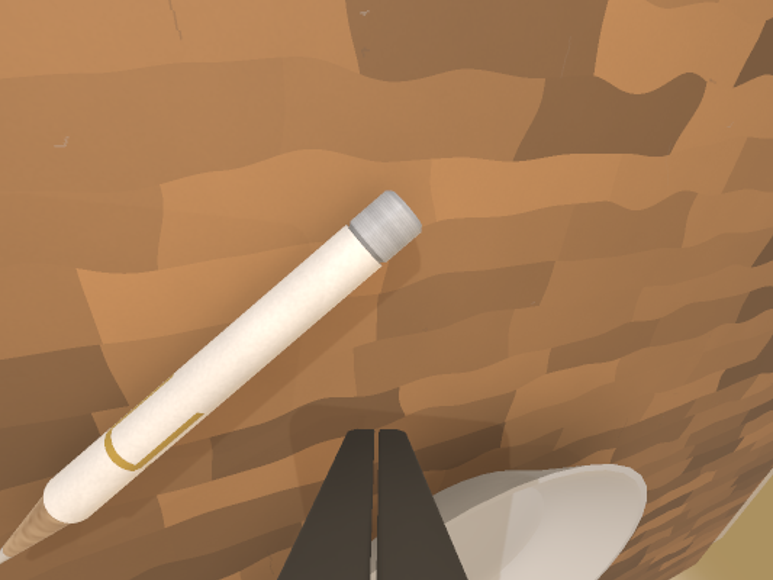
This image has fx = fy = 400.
How far is the plate located at (538, 531) from where the picture was taken in centimeters? A rough figure will do. Number only.
Answer: 19
To point directly at the plate located at (538, 531), which way does the arm need to shift in the wrist camera view, upward or downward?
Answer: down
Gripper needs to go left or right to reach the marker located at (219, 370)?
Answer: left
Which way must you shift to be aligned with the plate located at (538, 531): left or right?
Answer: right
The gripper needs to line up with the surface at (641, 263); what side-to-side move does that take in centimeters? A rough figure will do. Number only. Count left as positive.
Answer: -9
